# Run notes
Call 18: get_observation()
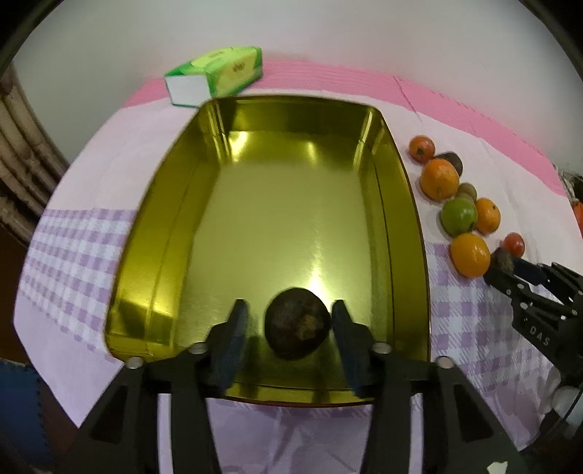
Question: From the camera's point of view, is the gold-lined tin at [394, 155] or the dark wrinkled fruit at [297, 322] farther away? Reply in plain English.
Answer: The farther one is the gold-lined tin.

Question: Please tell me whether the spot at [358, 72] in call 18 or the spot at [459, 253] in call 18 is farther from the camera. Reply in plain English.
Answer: My answer is the spot at [358, 72] in call 18.

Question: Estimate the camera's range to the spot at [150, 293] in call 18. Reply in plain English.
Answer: I'd say 13.6 centimetres.

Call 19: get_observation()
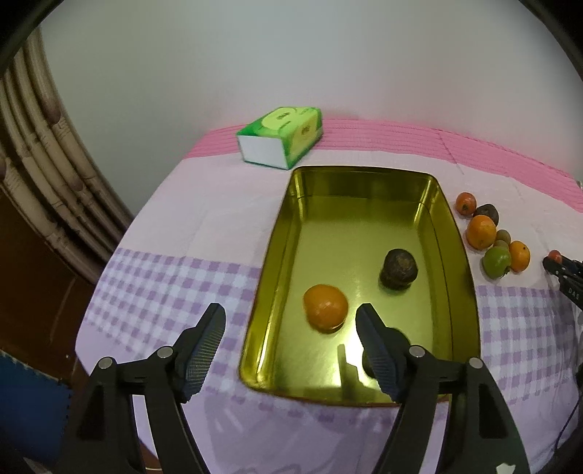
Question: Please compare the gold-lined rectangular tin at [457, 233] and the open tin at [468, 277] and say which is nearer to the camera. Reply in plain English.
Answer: Closer: the open tin

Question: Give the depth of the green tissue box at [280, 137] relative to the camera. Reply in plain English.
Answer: Depth: 30.0 centimetres.

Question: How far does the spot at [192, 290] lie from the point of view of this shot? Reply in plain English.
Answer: Estimated at 23.4 centimetres.

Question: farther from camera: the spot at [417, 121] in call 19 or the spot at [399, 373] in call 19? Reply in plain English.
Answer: The spot at [417, 121] in call 19 is further.

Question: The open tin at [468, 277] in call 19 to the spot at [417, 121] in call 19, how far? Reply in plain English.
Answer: Looks like 42.3 centimetres.

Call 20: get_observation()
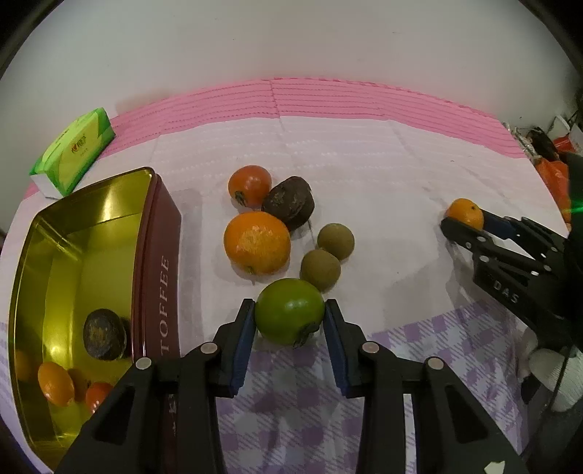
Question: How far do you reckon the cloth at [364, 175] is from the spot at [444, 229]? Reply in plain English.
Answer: Best guess: 9.0 centimetres.

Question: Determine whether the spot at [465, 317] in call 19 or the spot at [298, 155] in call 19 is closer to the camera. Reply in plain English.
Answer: That would be the spot at [465, 317] in call 19.

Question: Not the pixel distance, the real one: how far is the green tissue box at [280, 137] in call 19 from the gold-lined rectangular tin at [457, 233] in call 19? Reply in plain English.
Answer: 26.1 centimetres

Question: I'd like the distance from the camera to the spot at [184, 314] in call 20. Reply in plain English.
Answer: Its depth is about 13.2 centimetres.

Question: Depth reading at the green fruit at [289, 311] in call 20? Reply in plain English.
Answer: I'd say 10.4 centimetres.

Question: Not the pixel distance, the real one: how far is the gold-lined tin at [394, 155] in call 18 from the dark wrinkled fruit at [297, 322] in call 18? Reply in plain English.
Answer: 14.2 centimetres or so.

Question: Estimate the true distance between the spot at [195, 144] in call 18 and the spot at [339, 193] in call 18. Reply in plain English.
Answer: I get 14.0 centimetres.

